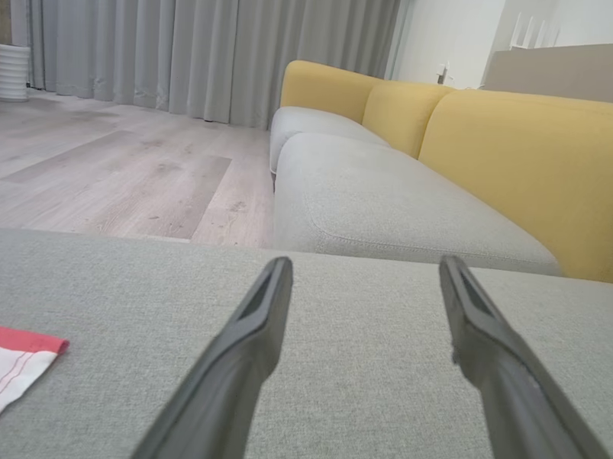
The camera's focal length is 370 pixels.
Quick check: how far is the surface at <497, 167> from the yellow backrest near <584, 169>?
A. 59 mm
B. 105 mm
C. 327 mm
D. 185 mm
C.
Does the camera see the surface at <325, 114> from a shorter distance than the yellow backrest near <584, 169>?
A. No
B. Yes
A.
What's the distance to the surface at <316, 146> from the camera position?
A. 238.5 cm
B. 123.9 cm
B.
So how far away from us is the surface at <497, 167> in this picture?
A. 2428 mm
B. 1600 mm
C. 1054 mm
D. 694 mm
C.
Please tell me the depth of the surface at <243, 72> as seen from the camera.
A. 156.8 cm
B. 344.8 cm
B.
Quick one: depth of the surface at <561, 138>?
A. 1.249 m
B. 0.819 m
B.
